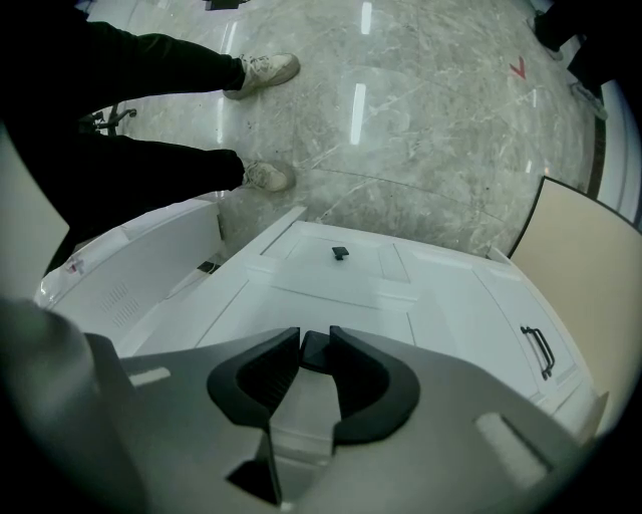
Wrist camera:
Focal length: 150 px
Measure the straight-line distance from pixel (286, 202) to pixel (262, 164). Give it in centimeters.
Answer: approx. 18 cm
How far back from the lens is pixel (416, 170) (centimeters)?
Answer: approx. 44 cm
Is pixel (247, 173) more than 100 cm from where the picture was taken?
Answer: nope
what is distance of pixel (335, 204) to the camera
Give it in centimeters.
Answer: approx. 58 cm
